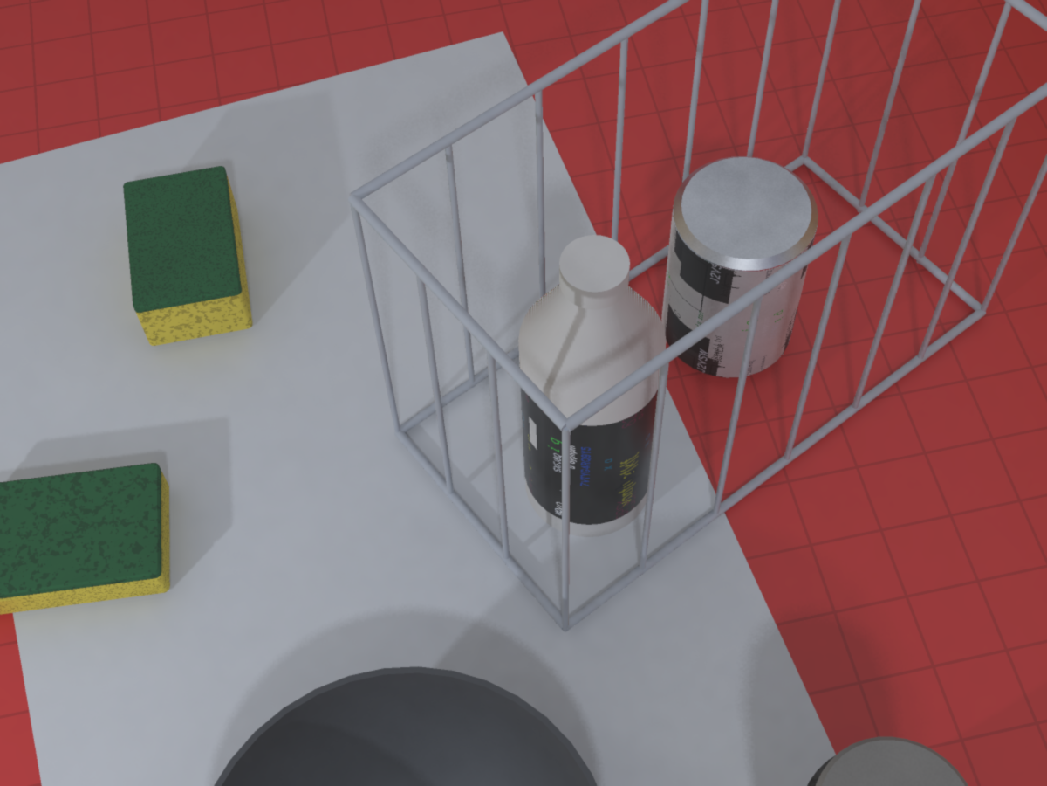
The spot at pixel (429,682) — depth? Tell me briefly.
Somewhere near 26.2 inches.
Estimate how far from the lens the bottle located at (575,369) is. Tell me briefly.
That's 25.5 inches.
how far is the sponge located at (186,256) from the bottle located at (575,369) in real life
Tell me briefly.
Somewhere around 11.2 inches.
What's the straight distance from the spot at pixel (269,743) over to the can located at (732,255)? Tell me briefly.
Roughly 12.7 inches in a straight line.
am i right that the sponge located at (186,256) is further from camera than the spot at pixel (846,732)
Yep
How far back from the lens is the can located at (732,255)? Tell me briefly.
That's 28.8 inches.
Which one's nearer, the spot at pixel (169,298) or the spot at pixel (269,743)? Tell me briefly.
The spot at pixel (269,743), by the look of it.
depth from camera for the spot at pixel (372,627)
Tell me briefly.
It's about 29.5 inches away.
